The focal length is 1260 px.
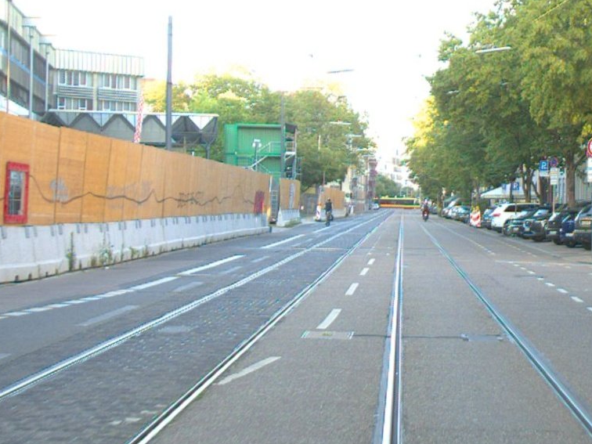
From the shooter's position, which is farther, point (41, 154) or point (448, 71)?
point (448, 71)

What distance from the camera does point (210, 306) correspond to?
1762 cm

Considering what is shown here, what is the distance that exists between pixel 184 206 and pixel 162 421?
34.7 metres

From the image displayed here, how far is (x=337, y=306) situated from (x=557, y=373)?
6.80 meters

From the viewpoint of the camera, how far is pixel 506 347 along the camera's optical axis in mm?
13147

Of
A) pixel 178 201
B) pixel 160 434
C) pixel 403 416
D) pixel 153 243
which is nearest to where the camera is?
pixel 160 434

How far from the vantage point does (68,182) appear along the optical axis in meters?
28.7

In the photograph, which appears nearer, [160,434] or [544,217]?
[160,434]

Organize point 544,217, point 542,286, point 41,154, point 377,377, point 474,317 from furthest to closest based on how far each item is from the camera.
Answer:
point 544,217, point 41,154, point 542,286, point 474,317, point 377,377

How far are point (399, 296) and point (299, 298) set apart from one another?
1.97 metres

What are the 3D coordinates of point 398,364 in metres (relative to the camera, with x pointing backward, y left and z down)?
(-11.72, -0.95, 1.26)

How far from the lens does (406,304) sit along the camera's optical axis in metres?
18.5

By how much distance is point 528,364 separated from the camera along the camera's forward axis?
1163cm

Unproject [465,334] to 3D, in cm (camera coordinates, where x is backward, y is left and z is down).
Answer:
(-1416, -191, 121)

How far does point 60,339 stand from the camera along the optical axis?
13.5 meters

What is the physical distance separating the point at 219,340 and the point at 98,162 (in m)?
17.8

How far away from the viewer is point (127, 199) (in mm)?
34150

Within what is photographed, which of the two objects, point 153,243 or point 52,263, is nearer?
point 52,263

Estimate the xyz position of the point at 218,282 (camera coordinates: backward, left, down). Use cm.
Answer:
(-2255, 134, 102)

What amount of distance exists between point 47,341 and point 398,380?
14.1 ft

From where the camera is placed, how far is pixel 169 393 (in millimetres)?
9937

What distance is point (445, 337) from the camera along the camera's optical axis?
14.0 m

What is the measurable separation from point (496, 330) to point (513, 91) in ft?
124
